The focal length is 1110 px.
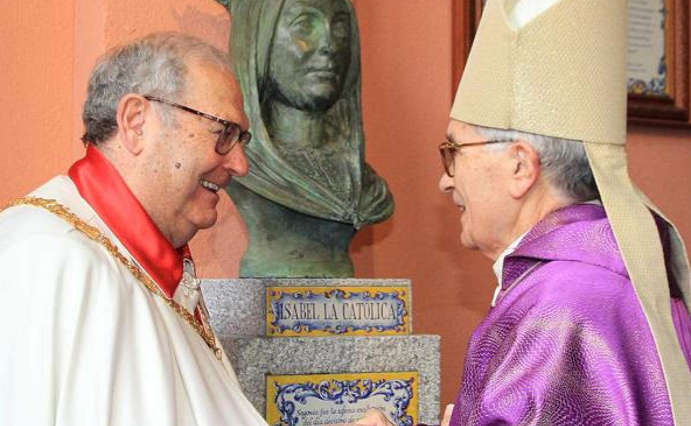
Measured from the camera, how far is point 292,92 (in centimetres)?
296

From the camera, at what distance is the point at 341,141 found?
10.0 ft

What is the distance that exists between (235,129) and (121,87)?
9.2 inches

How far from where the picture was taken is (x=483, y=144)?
77.8 inches

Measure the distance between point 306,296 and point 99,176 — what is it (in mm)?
871

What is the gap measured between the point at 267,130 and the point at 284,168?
128 millimetres

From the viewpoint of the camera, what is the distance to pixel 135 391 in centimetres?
182

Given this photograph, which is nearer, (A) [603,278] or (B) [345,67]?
(A) [603,278]

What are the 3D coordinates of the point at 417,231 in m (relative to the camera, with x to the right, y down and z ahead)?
(0.26, 0.07, 4.05)

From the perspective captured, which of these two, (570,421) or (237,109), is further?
(237,109)

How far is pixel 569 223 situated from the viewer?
6.15 feet

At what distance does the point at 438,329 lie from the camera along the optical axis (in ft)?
13.3

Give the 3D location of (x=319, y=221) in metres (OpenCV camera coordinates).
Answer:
(-0.07, 0.02, 2.95)

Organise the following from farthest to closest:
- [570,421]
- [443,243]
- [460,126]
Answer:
[443,243], [460,126], [570,421]

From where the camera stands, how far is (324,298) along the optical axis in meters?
2.85

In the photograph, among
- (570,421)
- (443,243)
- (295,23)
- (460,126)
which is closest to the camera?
(570,421)

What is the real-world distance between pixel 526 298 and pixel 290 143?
4.20ft

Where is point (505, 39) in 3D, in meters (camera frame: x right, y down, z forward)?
(0.28, -0.31, 1.98)

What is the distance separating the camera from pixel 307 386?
9.06 feet

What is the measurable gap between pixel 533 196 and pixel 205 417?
2.25ft

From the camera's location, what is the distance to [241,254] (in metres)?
3.44

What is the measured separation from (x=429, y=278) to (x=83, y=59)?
1491 mm

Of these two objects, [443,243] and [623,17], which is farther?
[443,243]
